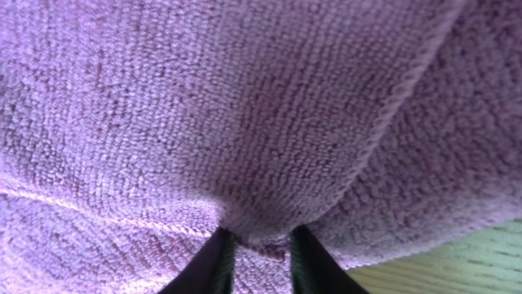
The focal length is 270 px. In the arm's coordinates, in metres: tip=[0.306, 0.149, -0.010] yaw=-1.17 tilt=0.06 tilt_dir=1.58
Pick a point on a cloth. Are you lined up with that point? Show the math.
Cloth: at (256, 117)
Spot straight below the gripper: (258, 243)
Error right in the picture ≈ 0.000 m
Error up in the picture ≈ 0.047 m
Picture right, in the arm's axes = (cos(yaw), sin(yaw)) = (cos(-1.17), sin(-1.17)) = (0.390, -0.921)
Picture up, in the arm's axes = (-sin(yaw), cos(yaw)) = (0.921, 0.390)
Move = error right * picture right + error up * picture up = 0.000 * (0.390, -0.921) + 0.047 * (0.921, 0.390) = (0.043, 0.018) m
Goal = tip + move = (0.306, 0.149) + (0.043, 0.018) = (0.349, 0.167) m
Distance to move = sqrt(0.043^2 + 0.018^2) = 0.047 m
Lined up (within 0.02 m)? 0.047 >= 0.02, so no
